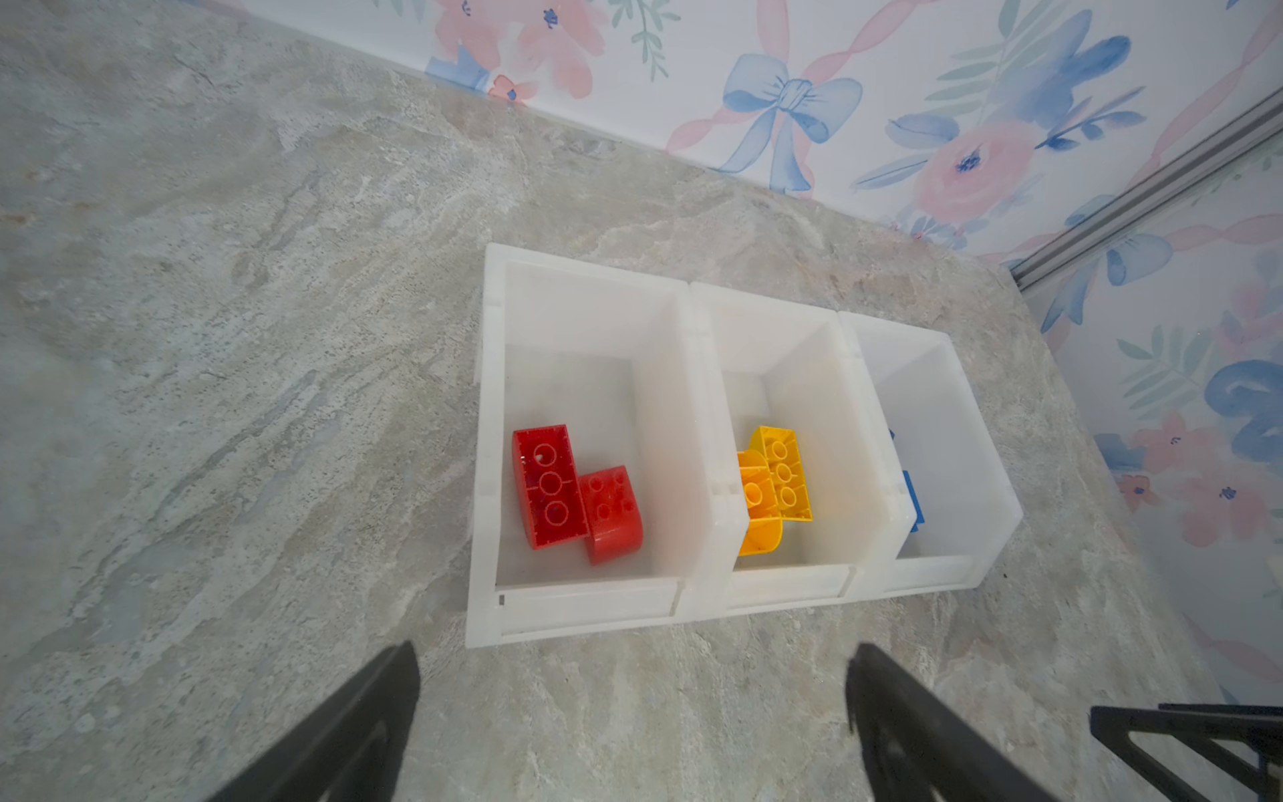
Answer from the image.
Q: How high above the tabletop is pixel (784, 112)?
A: approx. 5.8 cm
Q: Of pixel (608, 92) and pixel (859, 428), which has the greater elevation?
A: pixel (859, 428)
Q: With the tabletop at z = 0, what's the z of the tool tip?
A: approx. 17.0 cm
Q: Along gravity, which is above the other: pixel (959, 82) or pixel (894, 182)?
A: pixel (959, 82)
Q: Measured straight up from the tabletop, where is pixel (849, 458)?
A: approx. 6.8 cm
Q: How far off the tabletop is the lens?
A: approx. 27.0 cm
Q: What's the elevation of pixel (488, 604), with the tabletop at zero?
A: approx. 4.8 cm
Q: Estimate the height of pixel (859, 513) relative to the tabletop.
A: approx. 6.5 cm
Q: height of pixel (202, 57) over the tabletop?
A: approx. 0.0 cm
